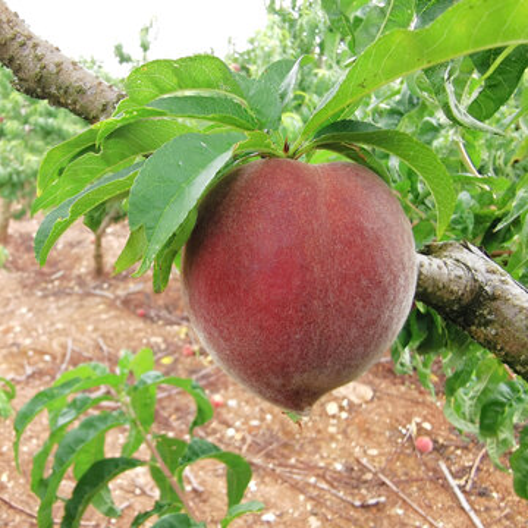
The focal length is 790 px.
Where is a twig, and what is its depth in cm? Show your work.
Position in the image: (339, 493)
Endpoints: (286, 473), (383, 503)
Apparent span = sqrt((383 - 286)**2 + (503 - 473)**2) = 102 px
Real span ~ 11.1 cm
Depth = focal length * real span / apparent span = 790 * 11.1 / 102 = 86.0 cm
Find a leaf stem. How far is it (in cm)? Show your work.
Position in the image: (157, 456)
Endpoints: (121, 393), (197, 521)
Apparent span = sqrt((197 - 121)**2 + (521 - 393)**2) = 149 px
Real span ~ 10.3 cm
Depth = focal length * real span / apparent span = 790 * 10.3 / 149 = 54.6 cm
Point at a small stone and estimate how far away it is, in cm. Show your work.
Position in the image: (355, 392)
Endpoints: (333, 390), (373, 393)
Apparent span = sqrt((373 - 333)**2 + (393 - 390)**2) = 40 px
Real span ~ 5.3 cm
Depth = focal length * real span / apparent span = 790 * 5.3 / 40 = 104.7 cm
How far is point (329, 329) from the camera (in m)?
0.35
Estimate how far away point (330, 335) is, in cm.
34.8
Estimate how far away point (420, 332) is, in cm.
45.9
